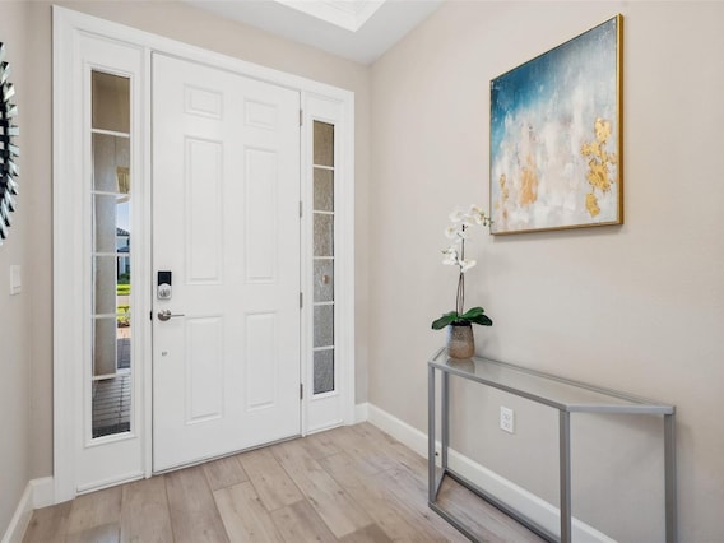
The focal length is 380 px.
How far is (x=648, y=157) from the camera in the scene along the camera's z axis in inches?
52.2

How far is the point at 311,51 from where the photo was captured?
2.63 m

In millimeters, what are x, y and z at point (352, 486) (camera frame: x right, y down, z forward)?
(-51, 1139, 2041)

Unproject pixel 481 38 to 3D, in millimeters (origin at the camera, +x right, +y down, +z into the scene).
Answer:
(611, -1193, 1969)

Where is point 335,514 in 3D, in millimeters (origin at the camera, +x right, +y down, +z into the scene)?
(-124, 1149, 1821)

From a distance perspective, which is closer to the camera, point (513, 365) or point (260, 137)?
point (513, 365)

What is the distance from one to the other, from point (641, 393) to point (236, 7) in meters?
2.75

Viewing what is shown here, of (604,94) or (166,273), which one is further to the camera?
(166,273)

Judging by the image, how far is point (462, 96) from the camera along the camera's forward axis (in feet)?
6.84

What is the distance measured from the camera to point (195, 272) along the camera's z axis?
2248 mm

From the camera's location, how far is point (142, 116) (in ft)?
6.88

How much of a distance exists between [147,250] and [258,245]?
614mm

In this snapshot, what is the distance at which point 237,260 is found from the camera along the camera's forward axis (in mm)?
2379

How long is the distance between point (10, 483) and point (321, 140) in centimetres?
239

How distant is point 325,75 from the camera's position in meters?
2.68

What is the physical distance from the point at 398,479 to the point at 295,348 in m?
1.02

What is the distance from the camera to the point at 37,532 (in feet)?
5.53

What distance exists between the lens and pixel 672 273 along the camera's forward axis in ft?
4.18

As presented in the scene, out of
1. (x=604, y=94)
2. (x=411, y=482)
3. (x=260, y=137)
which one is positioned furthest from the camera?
(x=260, y=137)

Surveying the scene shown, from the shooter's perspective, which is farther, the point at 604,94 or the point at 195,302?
the point at 195,302

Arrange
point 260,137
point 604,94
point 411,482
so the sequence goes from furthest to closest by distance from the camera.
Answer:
point 260,137 > point 411,482 > point 604,94

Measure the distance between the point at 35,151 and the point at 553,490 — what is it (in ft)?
9.28

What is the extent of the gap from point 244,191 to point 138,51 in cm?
89
